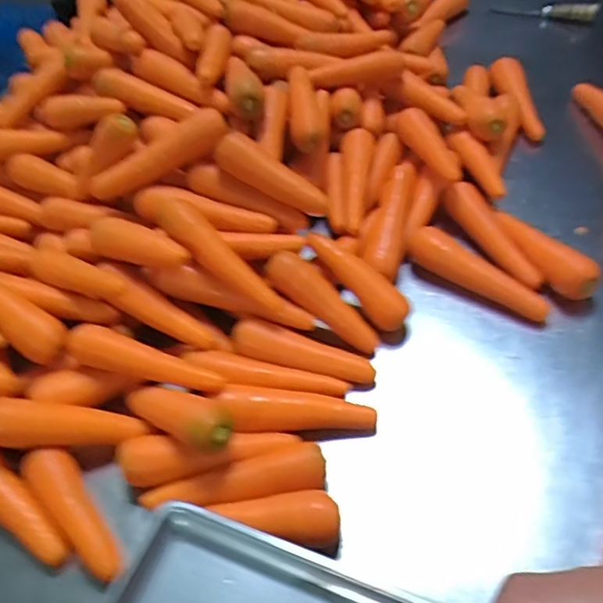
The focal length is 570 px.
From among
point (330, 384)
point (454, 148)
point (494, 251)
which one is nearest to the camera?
point (330, 384)

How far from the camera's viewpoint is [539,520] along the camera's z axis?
0.505 m

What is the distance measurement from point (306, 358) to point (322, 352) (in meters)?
0.018

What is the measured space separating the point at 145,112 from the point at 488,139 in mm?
469

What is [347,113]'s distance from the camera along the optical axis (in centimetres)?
78.2

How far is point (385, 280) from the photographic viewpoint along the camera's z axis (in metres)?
0.643

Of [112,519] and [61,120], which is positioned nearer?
[112,519]

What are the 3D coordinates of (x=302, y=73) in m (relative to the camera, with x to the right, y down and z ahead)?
(0.002, -0.303, 0.755)

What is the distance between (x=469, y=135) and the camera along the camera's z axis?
778 millimetres

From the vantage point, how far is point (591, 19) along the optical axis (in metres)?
1.058

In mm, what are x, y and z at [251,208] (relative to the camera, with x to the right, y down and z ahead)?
(-59, -109, 667)

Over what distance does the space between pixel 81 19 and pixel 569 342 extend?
3.102 feet

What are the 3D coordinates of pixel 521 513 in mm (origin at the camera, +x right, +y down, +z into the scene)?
(200, 193, 517)

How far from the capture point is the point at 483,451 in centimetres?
58.0

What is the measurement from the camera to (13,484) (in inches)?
20.95

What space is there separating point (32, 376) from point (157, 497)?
21.3cm

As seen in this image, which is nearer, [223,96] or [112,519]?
[112,519]

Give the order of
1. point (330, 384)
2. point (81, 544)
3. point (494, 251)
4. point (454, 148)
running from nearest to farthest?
point (81, 544), point (330, 384), point (494, 251), point (454, 148)

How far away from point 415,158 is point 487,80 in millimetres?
192

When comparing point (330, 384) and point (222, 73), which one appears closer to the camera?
point (330, 384)

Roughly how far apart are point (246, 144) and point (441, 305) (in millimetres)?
293

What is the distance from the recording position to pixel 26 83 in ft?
2.661

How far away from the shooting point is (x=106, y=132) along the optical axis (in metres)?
0.681
